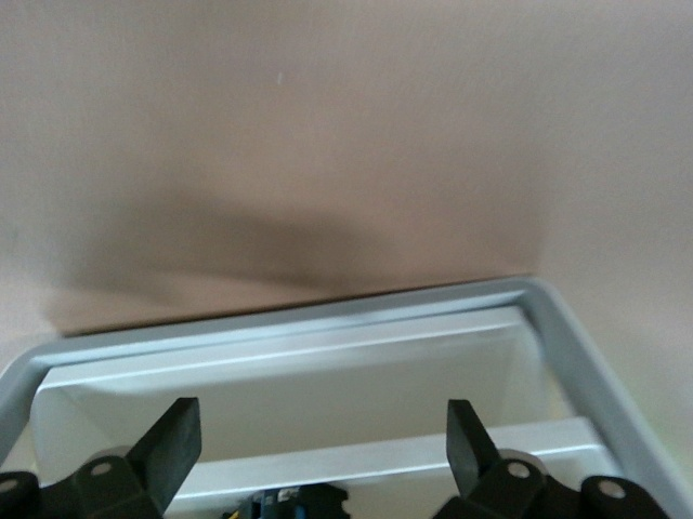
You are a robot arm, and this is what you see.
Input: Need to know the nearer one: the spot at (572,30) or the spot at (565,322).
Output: the spot at (572,30)
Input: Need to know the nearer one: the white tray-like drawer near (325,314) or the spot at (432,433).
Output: the white tray-like drawer near (325,314)
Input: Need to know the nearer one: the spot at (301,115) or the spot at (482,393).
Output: the spot at (301,115)
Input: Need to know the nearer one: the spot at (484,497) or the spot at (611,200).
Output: the spot at (484,497)
